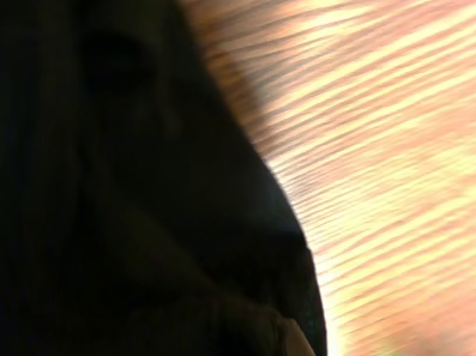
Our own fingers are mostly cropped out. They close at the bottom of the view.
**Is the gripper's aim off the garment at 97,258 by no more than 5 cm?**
Nope

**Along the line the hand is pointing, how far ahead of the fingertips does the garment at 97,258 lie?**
6 cm

